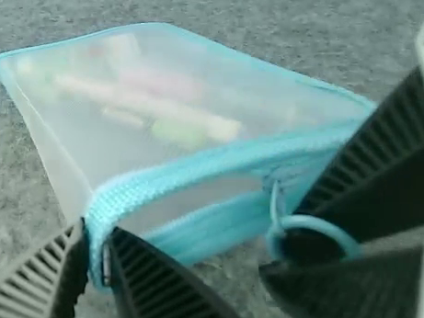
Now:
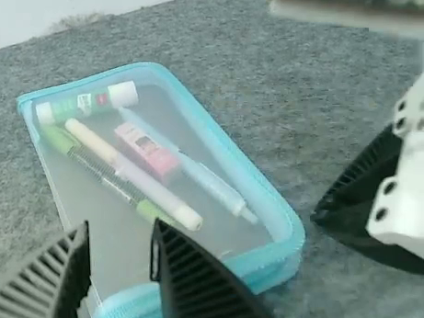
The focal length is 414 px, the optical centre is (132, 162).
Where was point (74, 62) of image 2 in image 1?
out of view
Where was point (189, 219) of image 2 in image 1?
hidden
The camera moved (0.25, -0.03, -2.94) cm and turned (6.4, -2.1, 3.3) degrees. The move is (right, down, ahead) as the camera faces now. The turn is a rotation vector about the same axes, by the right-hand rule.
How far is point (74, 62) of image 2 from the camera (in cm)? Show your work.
In image 1: out of view, so can't triangulate
Estimated depth: about 37.2 cm
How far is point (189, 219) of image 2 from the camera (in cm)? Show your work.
In image 1: hidden, so can't triangulate
Estimated depth: about 23.0 cm
